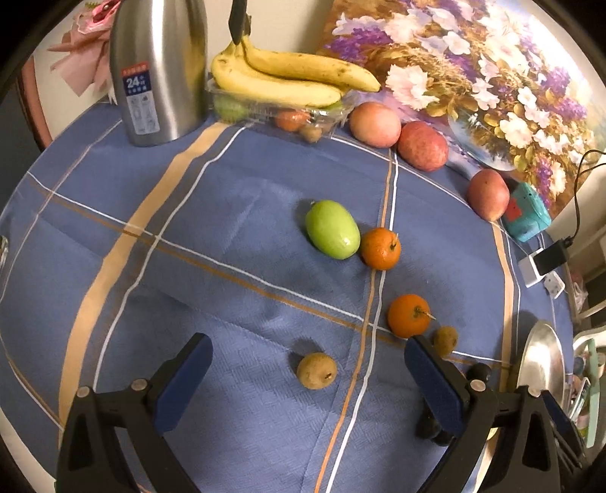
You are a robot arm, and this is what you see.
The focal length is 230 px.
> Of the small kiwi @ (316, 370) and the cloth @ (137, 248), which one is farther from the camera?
The cloth is the more distant one.
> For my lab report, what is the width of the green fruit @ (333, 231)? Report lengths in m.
Close to 0.038 m.
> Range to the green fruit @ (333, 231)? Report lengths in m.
Somewhere near 0.177 m.
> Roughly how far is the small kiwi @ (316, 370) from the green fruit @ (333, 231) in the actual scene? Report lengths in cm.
About 10.2 cm, straight-line.
